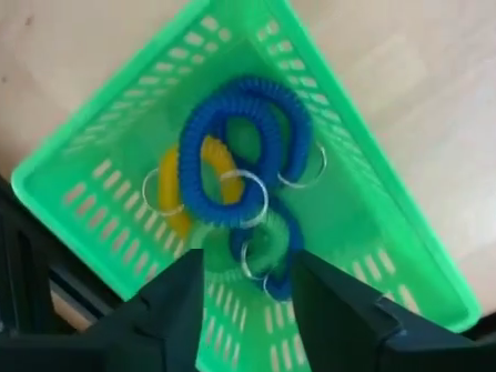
- closer_to_gripper the green tray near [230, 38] or the yellow coil: The yellow coil
